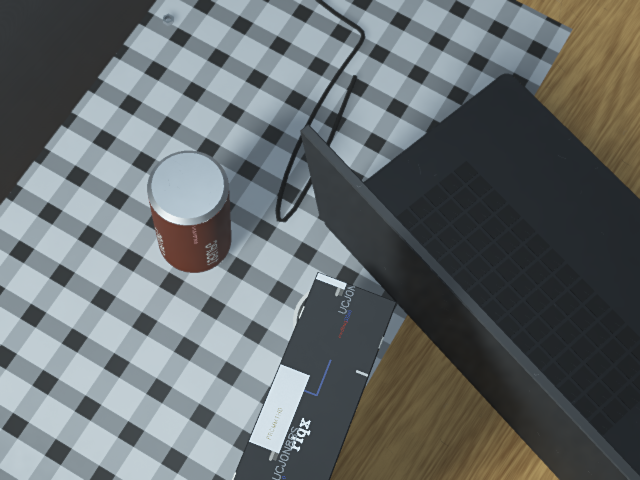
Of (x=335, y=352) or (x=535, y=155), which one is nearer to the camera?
(x=335, y=352)

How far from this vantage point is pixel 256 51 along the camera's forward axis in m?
1.09

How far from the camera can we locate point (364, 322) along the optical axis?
69.8 centimetres

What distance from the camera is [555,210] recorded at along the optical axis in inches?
40.69

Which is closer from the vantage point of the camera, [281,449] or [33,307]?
[281,449]

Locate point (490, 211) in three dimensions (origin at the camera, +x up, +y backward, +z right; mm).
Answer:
(26, -1030, 157)

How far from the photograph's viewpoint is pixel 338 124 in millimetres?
1064

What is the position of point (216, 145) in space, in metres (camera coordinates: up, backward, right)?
(0.089, -1.052, -0.097)

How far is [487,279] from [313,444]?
379 mm

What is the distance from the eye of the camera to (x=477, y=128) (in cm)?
106.0

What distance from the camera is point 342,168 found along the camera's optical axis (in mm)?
802

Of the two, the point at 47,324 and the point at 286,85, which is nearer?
the point at 47,324

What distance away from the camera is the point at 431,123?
1.07 meters

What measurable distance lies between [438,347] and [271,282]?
159 mm

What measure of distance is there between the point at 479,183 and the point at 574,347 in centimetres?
17.4

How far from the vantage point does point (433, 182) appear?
3.403 feet

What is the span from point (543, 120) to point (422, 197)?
145 mm
